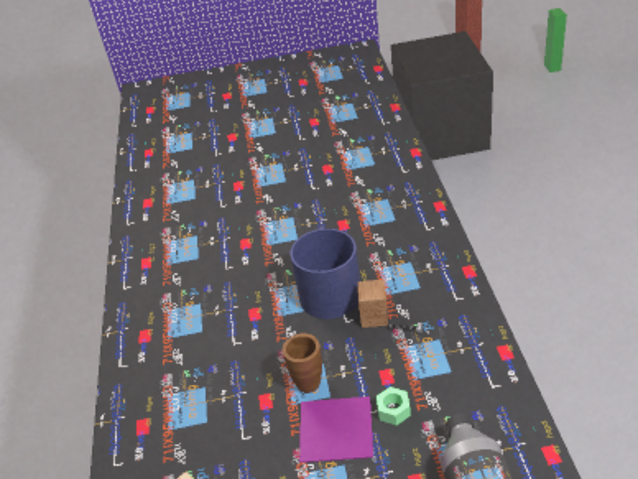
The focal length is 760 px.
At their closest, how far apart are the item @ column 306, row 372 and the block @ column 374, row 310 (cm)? 9
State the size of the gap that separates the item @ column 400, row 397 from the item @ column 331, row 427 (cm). 1
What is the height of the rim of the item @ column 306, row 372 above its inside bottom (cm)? 7
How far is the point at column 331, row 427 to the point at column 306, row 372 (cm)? 7
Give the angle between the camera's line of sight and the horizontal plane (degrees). 40
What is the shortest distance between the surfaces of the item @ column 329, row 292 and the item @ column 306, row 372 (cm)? 9
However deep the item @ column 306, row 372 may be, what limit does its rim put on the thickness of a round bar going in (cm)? 4
